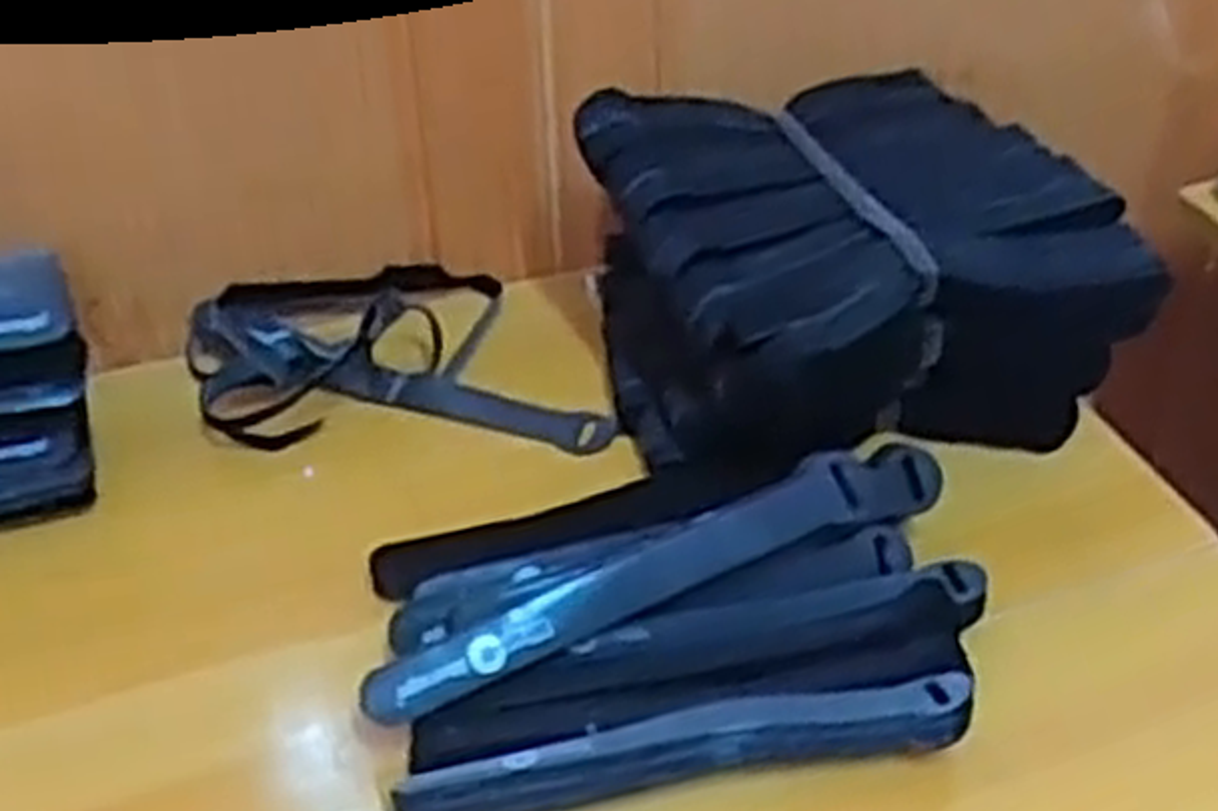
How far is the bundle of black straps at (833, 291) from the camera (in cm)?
70.5
